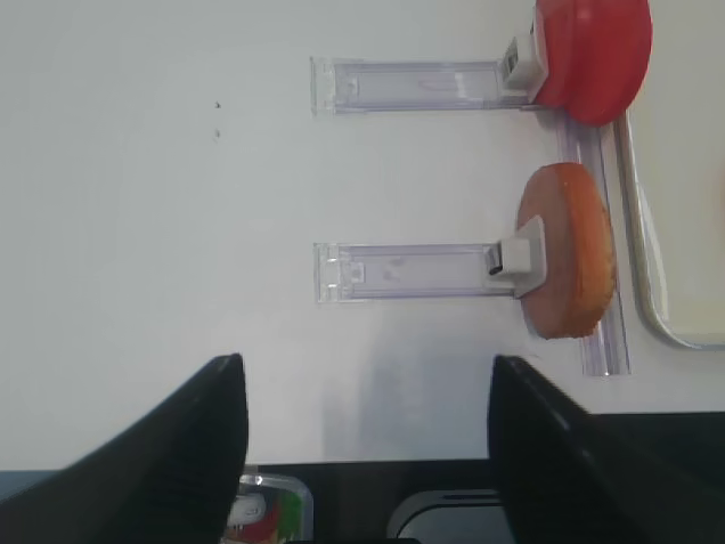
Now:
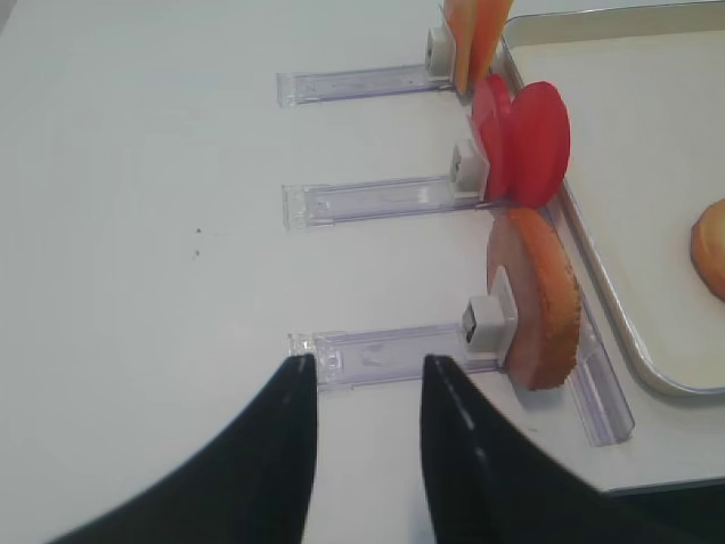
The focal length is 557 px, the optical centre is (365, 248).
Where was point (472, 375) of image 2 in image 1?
[487, 298]
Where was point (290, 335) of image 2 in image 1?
[315, 245]
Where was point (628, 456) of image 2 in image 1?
[615, 387]
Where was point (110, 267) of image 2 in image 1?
[126, 142]
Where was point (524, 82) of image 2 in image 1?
out of view
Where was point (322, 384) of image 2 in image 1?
[343, 296]
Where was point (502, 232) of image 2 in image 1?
[549, 186]
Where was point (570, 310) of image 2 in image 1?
[602, 298]
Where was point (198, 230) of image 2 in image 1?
[218, 105]
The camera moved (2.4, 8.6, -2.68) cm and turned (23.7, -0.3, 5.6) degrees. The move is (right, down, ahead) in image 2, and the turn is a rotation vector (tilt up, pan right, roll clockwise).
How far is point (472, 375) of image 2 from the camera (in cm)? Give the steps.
Match in image 1: (487, 298)
Lens distortion: small
Corrected for the turn = (487, 298) rotated by (-23.7, 0.3, -5.6) degrees = (524, 539)
Parallax in y = 539 − 375 = 164 px
Pixels from centre = 539 − 248 = 291 px
Depth = (focal length × move down − pixels from centre × move ahead) ÷ parallax = (557 × 8.6 − 291 × (-2.68)) ÷ 164 = (4790.2 − (-779.88)) ÷ 164 = 5570.08 ÷ 164 = 34.0 cm
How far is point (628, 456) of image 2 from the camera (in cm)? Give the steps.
Match in image 1: (615, 387)
Lens distortion: small
Corrected for the turn = (615, 387) rotated by (-23.7, 0.3, -5.6) degrees = (700, 645)
Parallax in y = 645 − 456 = 189 px
Pixels from centre = 645 − 248 = 397 px
Depth = (focal length × move down − pixels from centre × move ahead) ÷ parallax = (557 × 8.6 − 397 × (-2.68)) ÷ 189 = (4790.2 − (-1063.96)) ÷ 189 = 5854.16 ÷ 189 = 31.0 cm
